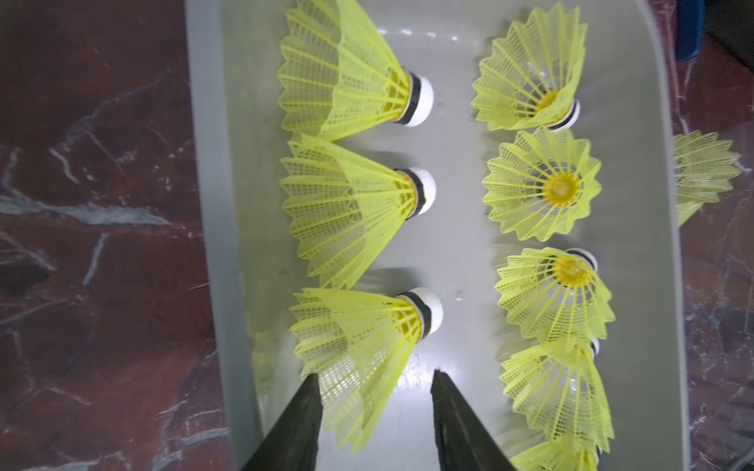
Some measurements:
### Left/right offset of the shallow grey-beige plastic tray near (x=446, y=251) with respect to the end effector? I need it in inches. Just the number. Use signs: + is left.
-1.8

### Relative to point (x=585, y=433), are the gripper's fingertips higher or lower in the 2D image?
higher

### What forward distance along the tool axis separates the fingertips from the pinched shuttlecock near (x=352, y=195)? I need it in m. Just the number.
0.030

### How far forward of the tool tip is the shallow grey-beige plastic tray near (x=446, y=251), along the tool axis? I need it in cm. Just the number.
9.0

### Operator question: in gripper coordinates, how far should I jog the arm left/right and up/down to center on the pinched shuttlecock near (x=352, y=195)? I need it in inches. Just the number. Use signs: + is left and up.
0.4, 2.2

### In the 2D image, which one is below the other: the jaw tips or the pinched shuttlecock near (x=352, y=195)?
the jaw tips

